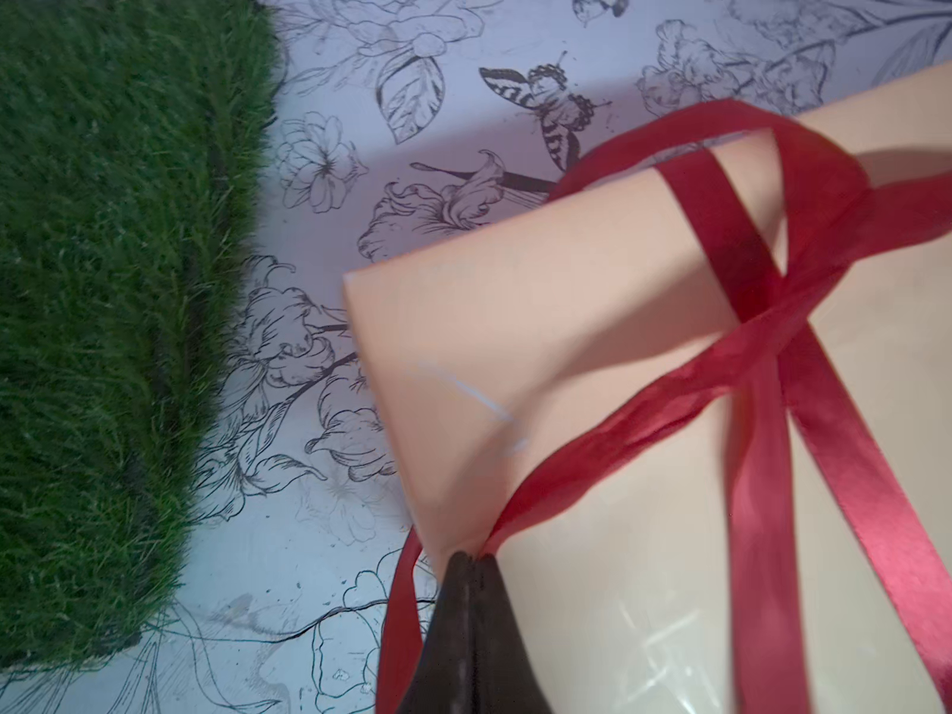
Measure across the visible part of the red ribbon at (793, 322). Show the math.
Actual size ~ 14.6 cm
Edges: (733, 648), (827, 140)
Size in pixels = sqrt((827 - 733)**2 + (648 - 140)**2) = 517 px
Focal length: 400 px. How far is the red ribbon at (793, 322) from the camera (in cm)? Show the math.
Depth = focal length * actual size / size in pixels = 400 * 14.6 / 517 = 11.3 cm
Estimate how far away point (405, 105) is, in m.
0.270
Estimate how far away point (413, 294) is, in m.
0.114
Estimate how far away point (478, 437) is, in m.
0.108
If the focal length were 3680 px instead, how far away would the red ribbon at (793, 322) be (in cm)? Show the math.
Depth = focal length * actual size / size in pixels = 3680 * 14.6 / 517 = 103.9 cm
